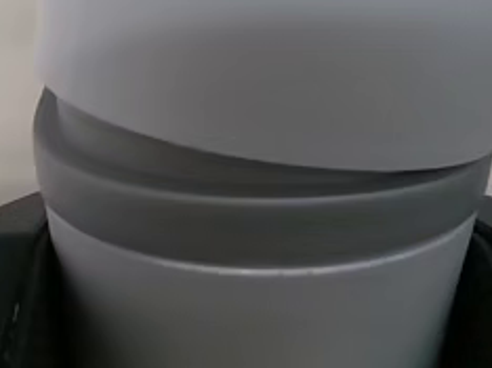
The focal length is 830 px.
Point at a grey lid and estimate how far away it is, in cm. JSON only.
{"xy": [148, 196], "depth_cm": 6.6}
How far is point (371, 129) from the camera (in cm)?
6.3
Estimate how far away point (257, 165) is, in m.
0.064
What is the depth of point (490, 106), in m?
0.068
